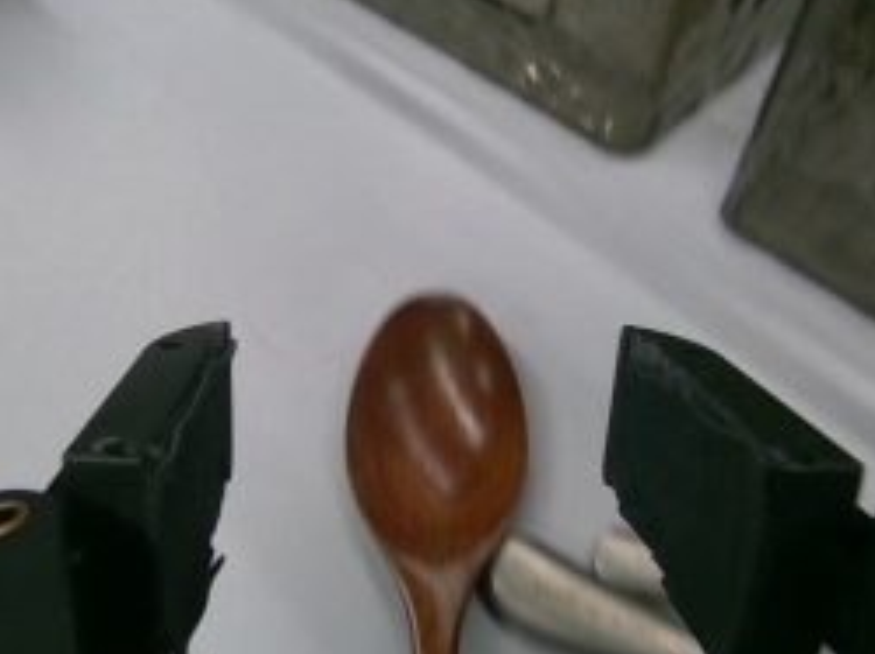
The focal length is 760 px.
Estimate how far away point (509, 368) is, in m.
0.179
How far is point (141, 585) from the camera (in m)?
0.070
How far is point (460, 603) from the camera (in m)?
0.154
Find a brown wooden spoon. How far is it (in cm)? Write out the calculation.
Pixel: (435, 417)
Opposite edges: (365, 519), (509, 519)
Size in the image = 509 - 365 = 144 px
Real size ≈ 3.1 cm
Depth = focal length · real size / size in the image = 760 · 3.1 / 144 = 16.4 cm
